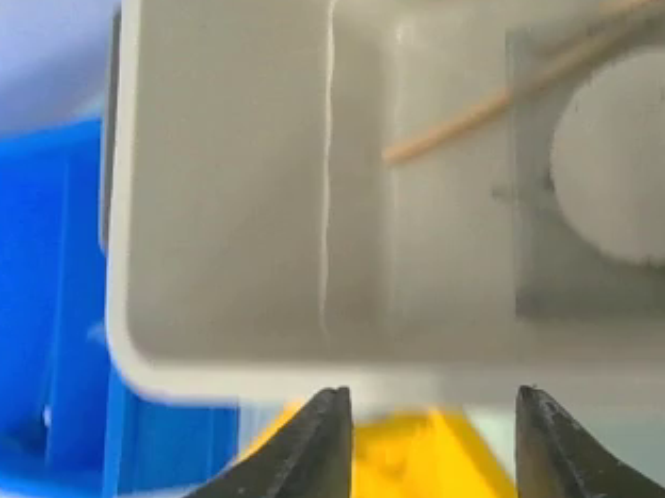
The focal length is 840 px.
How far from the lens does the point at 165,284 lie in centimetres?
32.3

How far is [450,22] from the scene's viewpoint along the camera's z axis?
1.337ft

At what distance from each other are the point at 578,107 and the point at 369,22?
0.118 metres

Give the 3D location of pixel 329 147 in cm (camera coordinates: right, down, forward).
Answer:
(0.0, -4.6, 39.4)

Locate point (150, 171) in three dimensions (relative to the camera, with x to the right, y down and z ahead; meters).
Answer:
(-0.067, -0.028, 0.324)

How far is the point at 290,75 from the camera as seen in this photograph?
0.381m

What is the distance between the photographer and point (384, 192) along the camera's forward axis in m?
0.413

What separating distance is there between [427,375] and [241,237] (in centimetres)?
14.5

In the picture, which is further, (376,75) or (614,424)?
(376,75)

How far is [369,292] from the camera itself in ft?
1.316

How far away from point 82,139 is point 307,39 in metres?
0.143

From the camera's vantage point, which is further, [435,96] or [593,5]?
[435,96]

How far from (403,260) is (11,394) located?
0.939ft

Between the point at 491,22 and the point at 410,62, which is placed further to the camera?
the point at 410,62

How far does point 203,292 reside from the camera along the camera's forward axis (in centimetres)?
33.5

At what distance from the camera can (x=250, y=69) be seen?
1.196 feet

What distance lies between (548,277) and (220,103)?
0.156 metres

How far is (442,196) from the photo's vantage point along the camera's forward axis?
39.7 centimetres

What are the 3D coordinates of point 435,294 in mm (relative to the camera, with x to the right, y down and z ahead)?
(49, 22, 392)

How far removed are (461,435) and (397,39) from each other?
0.648ft

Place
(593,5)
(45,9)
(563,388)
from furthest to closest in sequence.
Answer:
1. (45,9)
2. (593,5)
3. (563,388)

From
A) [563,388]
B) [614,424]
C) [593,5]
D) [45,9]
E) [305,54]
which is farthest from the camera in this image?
[45,9]

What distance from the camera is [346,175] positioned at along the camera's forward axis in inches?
15.73
